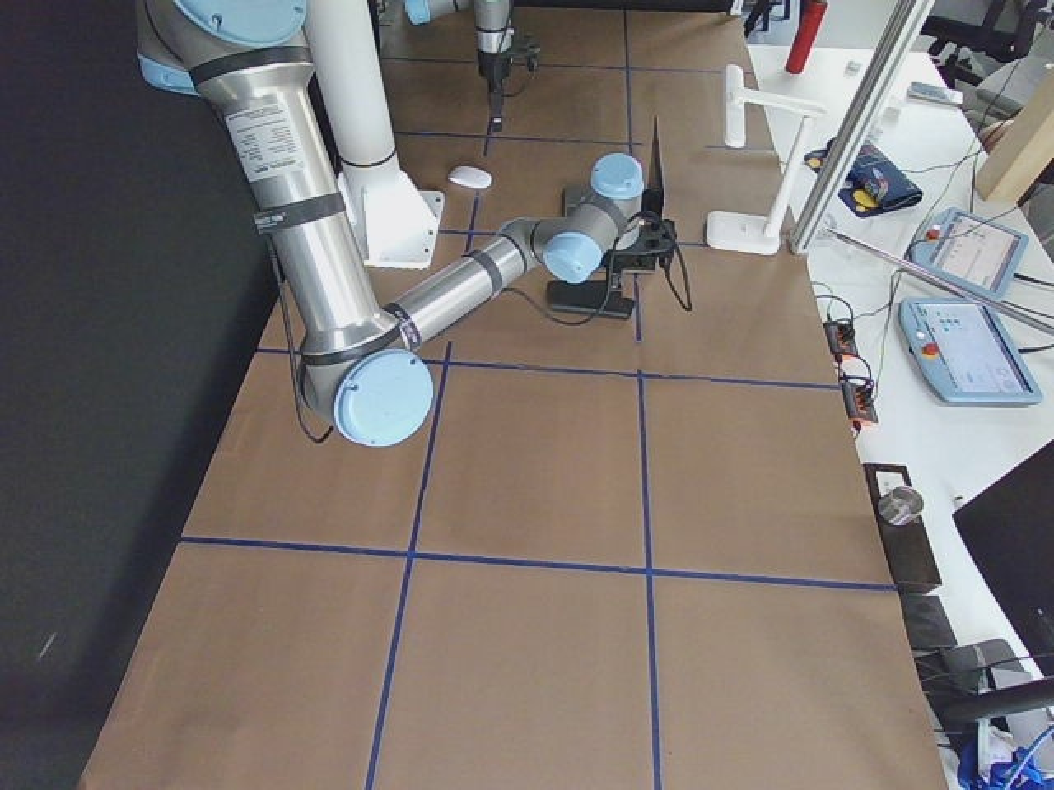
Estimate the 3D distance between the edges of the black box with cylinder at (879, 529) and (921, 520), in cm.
9.4
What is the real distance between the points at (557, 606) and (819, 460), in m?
0.558
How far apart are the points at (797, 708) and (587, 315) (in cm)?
80.6
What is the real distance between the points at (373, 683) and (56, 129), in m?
0.876
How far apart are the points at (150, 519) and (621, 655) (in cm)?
87.3
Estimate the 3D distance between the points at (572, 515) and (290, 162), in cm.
71.7
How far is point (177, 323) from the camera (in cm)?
113.1
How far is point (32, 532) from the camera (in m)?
0.829
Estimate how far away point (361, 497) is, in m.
1.084
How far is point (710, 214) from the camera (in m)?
1.515
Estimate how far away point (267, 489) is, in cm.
109.4
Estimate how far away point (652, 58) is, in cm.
196.4
